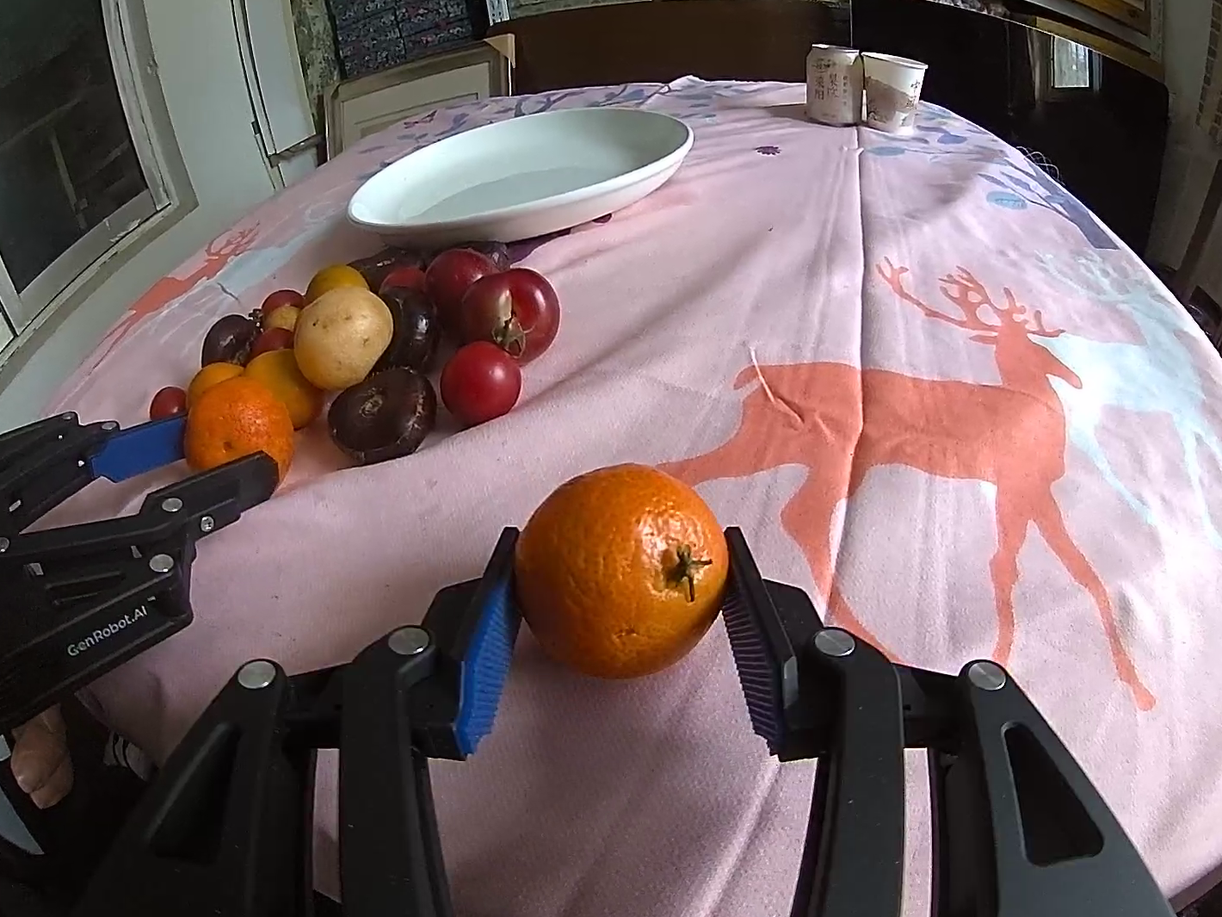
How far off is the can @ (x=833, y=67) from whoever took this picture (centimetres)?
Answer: 44.6 cm
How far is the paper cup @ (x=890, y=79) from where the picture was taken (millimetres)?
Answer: 423 mm
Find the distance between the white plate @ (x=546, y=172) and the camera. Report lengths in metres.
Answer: 0.399 m
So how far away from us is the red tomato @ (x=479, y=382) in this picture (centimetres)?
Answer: 18.1 cm
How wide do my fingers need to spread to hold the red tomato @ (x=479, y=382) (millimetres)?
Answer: 29 mm
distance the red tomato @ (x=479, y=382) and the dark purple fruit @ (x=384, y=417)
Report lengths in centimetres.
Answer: 3.7 cm
